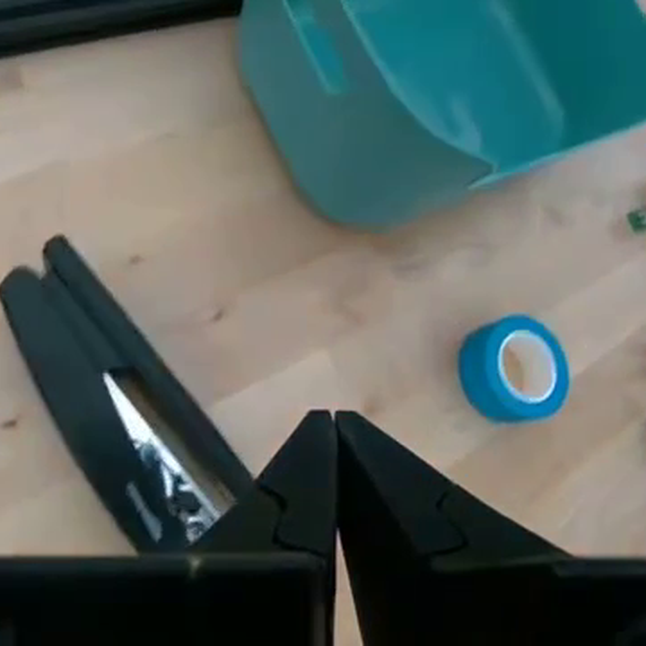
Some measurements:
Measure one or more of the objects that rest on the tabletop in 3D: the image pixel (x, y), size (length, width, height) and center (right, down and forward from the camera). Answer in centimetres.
blue tape roll: [512, 368], [6.2, 6.0, 2.4], [11.1, 2.9, 35.8] cm

